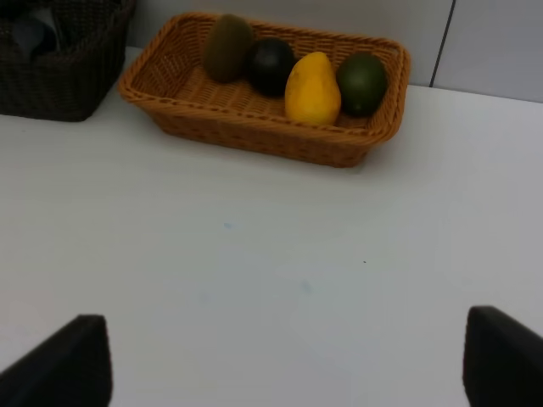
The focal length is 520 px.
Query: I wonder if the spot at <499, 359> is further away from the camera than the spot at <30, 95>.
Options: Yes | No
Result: No
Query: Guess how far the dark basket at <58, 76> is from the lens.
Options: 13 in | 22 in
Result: 22 in
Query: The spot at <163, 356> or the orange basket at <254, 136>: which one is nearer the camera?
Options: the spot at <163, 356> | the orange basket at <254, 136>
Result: the spot at <163, 356>
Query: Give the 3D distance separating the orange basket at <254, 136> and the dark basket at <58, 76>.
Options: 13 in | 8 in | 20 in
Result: 8 in
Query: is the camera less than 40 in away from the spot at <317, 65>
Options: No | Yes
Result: Yes
